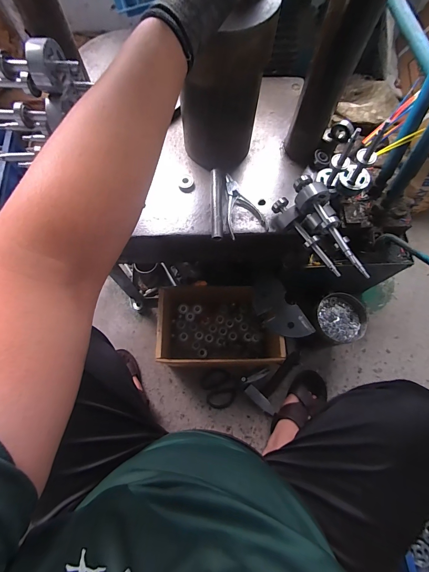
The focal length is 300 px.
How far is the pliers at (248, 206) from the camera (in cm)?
54.7
